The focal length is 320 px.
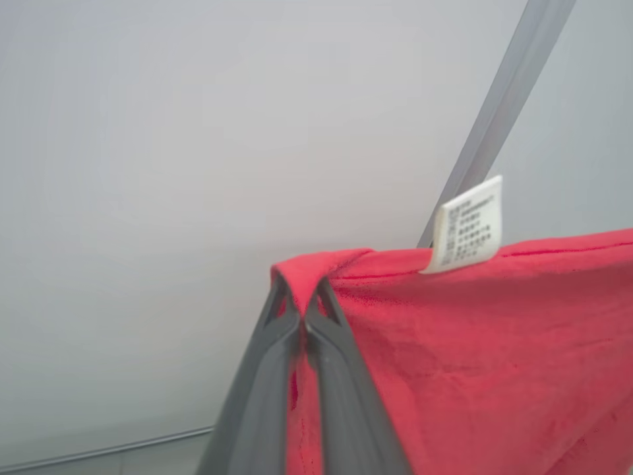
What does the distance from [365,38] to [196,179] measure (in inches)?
7.66

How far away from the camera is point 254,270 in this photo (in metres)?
0.393

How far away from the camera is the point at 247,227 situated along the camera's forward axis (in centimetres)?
35.2

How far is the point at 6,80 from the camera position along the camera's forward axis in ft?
0.676

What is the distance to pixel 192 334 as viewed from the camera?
1.398 feet

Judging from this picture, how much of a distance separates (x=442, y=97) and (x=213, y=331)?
1.290ft

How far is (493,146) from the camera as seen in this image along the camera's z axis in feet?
1.343

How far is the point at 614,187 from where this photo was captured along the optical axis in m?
0.546

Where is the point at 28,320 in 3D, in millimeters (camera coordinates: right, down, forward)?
(-304, 88, 327)

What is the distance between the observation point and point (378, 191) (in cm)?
38.4

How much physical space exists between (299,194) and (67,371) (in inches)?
14.22

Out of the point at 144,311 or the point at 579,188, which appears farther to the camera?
the point at 579,188

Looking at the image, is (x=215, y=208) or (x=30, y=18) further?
(x=215, y=208)

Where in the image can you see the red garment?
[512,356]

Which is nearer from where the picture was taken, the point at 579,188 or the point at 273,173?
the point at 273,173

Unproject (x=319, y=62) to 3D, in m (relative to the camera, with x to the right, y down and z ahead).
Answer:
(0.003, -0.148, 0.272)

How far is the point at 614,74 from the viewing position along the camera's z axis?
397mm

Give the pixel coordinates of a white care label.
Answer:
[469,224]

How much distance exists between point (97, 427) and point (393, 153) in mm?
577
